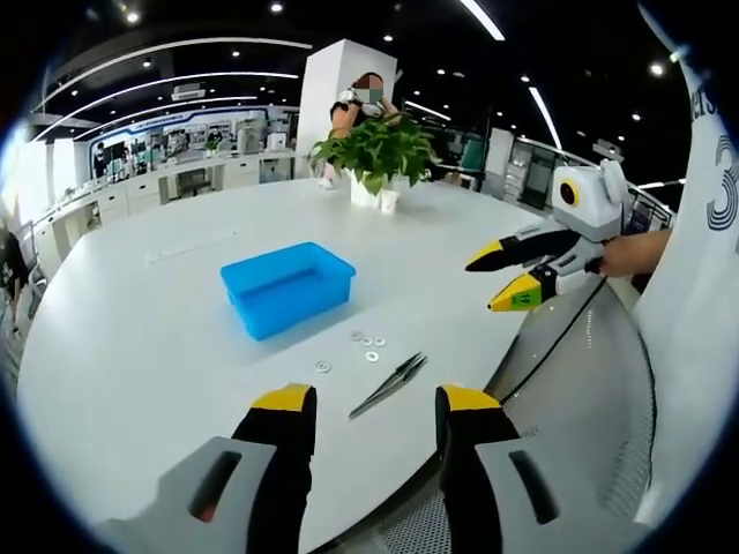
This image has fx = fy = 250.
the point at (251, 201) distance from viewpoint: 777 millimetres
the point at (351, 151) z distance from camera: 682 millimetres
nearer item, the point at (170, 209) vs the point at (295, 77): the point at (170, 209)
the point at (251, 201) to the point at (193, 218) dist: 236 millimetres
closer to viewer the point at (431, 448) vs the point at (473, 302): the point at (431, 448)
the point at (193, 218) distance to camera: 597 millimetres
distance between the point at (170, 209) and the point at (473, 302): 1058 millimetres
